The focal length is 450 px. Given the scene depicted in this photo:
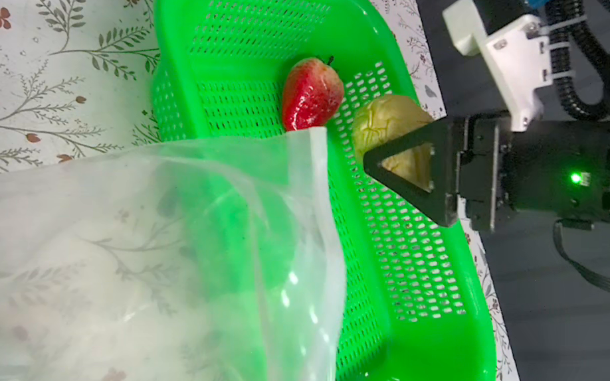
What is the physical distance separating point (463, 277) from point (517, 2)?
23.5 centimetres

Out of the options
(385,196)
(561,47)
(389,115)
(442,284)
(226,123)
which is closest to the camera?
(561,47)

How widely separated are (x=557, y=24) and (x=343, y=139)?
239 millimetres

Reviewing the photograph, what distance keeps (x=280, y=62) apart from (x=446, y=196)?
238mm

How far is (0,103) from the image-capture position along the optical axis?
277mm

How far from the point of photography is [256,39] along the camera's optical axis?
40.4 cm

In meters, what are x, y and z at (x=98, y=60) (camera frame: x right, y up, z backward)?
(-0.156, 0.092, -0.331)

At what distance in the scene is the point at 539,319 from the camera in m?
0.676

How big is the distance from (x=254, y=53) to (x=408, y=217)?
0.695ft

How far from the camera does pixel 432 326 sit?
1.454 ft

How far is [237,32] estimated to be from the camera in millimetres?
382

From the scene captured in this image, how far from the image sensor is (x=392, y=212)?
46.1 centimetres

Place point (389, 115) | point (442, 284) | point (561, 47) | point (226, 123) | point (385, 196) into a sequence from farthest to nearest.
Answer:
1. point (385, 196)
2. point (442, 284)
3. point (226, 123)
4. point (389, 115)
5. point (561, 47)

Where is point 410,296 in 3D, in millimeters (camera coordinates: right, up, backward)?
(105, -100, -456)

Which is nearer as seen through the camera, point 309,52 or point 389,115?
point 389,115

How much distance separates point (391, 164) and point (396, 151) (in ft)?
0.045

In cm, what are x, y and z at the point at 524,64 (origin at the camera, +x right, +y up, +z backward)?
(13.4, 7.3, -28.2)

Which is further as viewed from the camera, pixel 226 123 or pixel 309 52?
pixel 309 52

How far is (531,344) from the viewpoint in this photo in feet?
2.242

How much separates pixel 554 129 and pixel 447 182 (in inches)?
2.68

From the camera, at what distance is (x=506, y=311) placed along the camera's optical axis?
708 mm

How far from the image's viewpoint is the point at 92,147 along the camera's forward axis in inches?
12.22
